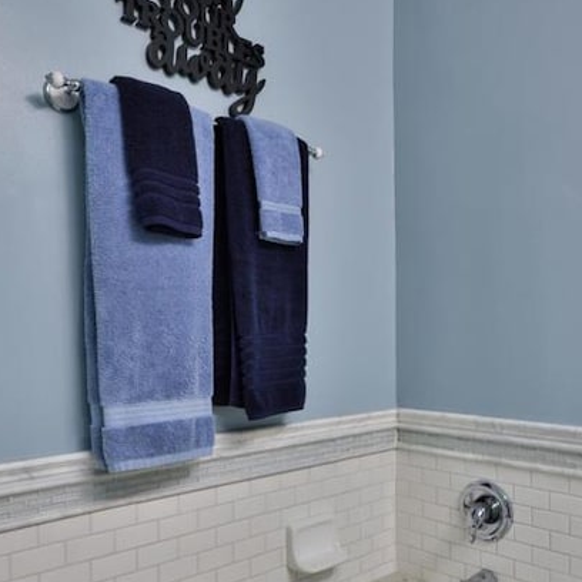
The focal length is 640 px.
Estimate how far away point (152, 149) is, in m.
1.294
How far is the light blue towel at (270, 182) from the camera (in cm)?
151.0
